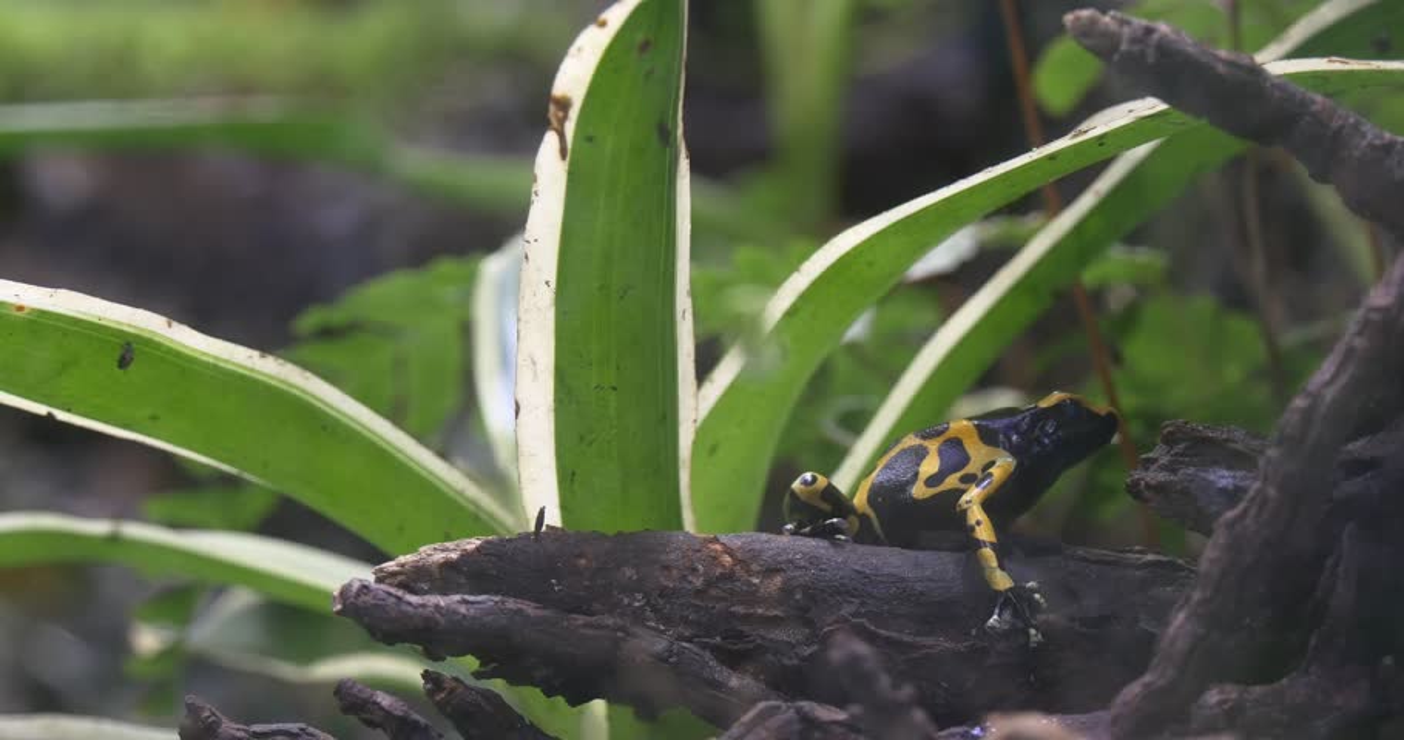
Could you work out the distance between the dark wooden log at <784, 617> and the yellow banded poison dart frog at <960, 483>?
[A] 3 centimetres
[B] 23 centimetres
[C] 11 centimetres
[D] 6 centimetres
Answer: [A]
What's the depth to the green leaf at <846, 296>?
[A] 37 centimetres
[B] 21 centimetres
Answer: [B]
How long is it, the yellow banded poison dart frog at <960, 483>?
[A] 4 centimetres
[B] 8 centimetres
Answer: [A]
Estimate the camera's range to the yellow banded poison dart frog at <960, 483>.
[A] 74 centimetres
[B] 39 centimetres
[C] 11 centimetres
[D] 20 centimetres
Answer: [D]
